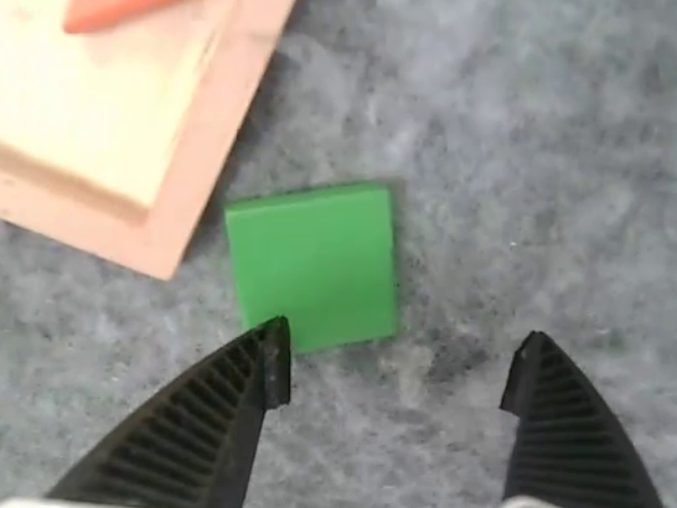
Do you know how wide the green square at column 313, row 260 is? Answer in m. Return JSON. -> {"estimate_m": 0.036}
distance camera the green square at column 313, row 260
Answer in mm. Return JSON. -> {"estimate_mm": 121}
